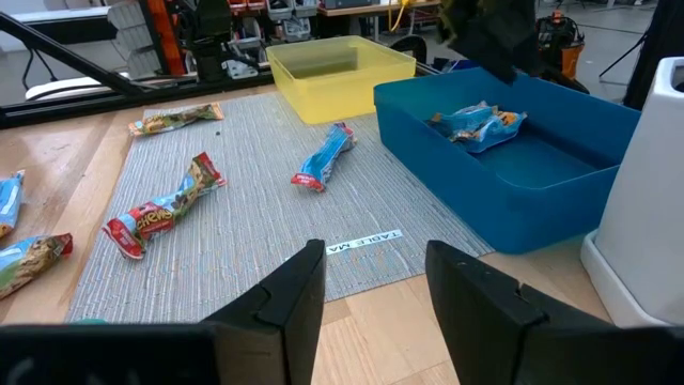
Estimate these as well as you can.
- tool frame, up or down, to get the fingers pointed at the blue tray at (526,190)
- Down
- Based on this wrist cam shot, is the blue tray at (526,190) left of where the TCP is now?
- No
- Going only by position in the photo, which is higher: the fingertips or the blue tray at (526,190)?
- The blue tray at (526,190)
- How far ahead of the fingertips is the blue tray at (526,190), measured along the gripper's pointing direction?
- 11.8 cm
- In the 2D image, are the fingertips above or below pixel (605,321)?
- Above
